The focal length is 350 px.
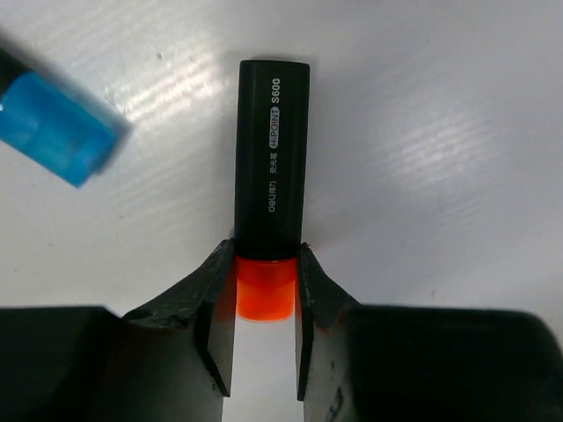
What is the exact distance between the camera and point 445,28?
123 mm

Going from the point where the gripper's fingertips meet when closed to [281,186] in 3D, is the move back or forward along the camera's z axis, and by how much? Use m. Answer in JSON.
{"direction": "back", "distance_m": 0.023}

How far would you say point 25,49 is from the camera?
11.7 centimetres

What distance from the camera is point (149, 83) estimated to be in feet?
0.41

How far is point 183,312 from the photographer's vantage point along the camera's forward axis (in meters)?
0.07

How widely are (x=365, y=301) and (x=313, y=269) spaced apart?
0.07 meters

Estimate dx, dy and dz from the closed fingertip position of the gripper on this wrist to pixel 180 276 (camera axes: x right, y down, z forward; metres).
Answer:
(-0.040, 0.012, 0.007)

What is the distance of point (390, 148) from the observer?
0.14 meters

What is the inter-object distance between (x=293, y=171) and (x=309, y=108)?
1.02 inches

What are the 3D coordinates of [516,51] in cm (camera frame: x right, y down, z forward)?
(8.8, -6.1, 12.7)

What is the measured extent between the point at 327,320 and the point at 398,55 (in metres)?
0.10

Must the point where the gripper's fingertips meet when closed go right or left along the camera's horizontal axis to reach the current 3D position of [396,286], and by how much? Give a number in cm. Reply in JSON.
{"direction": "right", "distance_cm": 6.2}

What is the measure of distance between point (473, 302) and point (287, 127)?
13.4cm

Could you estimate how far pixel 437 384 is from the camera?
0.03 m

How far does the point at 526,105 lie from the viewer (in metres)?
0.14

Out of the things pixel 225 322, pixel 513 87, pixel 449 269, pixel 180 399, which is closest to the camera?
pixel 180 399

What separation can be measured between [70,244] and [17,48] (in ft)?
0.25

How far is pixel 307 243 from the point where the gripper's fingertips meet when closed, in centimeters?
1.8

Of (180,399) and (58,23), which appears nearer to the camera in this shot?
(180,399)

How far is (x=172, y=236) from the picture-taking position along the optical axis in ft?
0.49

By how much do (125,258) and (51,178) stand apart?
0.141 feet

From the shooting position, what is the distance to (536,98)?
135 mm

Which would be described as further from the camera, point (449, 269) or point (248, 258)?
point (449, 269)

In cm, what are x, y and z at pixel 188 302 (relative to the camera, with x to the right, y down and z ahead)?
(-2.2, 2.1, 8.3)

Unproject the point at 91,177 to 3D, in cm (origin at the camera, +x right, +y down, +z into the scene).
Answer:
(-7.5, -1.5, 13.5)

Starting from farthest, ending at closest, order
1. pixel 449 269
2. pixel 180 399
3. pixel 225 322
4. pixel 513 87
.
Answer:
pixel 449 269, pixel 513 87, pixel 225 322, pixel 180 399

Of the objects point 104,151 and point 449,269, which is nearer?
point 104,151
